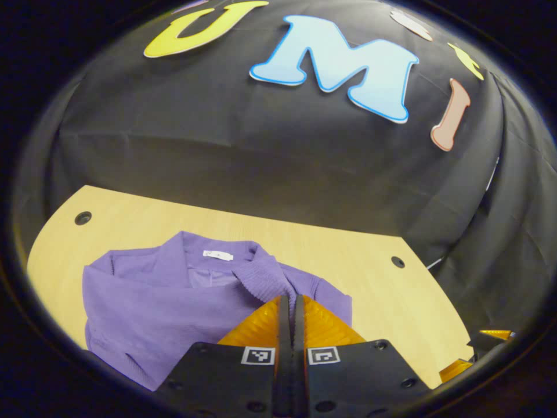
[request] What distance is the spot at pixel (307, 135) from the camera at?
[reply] approx. 37.7 centimetres
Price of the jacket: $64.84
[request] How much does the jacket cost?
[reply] The jacket costs $64.84.
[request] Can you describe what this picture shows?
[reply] A fisheye view from a gripper shows its jaws over a purple garment on a light wooden table, with colourful cut-out letters on a black cloth backdrop.
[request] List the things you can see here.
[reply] Purple garment, wooden table, gripper jaws, black-and-white markers, black cloth, colourful letters
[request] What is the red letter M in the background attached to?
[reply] The letter M is light blue, not red, and it is on a black cloth backdrop.
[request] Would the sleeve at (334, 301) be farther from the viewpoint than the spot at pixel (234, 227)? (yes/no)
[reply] no
